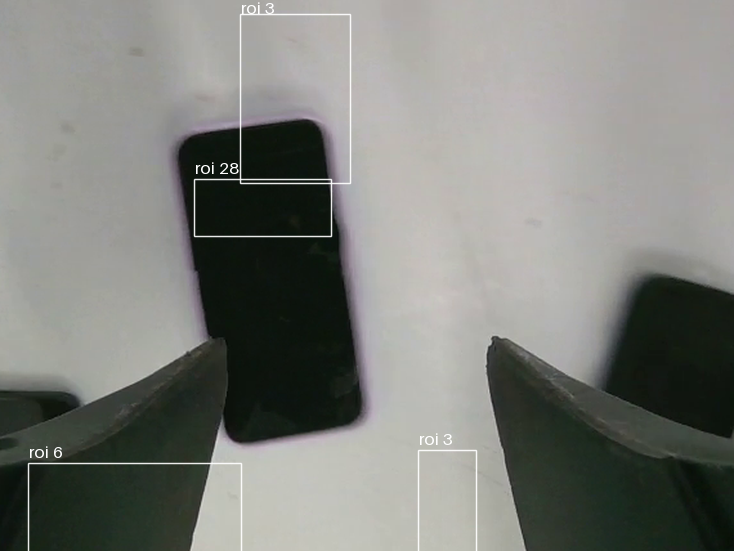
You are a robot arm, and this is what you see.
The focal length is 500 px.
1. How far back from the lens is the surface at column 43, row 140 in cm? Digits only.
22.1
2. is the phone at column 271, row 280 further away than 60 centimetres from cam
No.
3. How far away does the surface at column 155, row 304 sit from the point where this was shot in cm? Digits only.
23.2
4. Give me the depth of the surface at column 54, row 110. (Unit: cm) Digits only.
22.0
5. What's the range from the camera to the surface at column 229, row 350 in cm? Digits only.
23.0
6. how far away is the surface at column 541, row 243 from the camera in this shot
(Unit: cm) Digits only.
24.4
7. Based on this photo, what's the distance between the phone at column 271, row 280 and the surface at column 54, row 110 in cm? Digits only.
12.1
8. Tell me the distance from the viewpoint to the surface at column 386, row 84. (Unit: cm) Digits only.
23.1
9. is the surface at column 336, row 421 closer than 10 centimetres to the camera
No.
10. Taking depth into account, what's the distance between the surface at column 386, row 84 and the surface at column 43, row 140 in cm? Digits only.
15.6
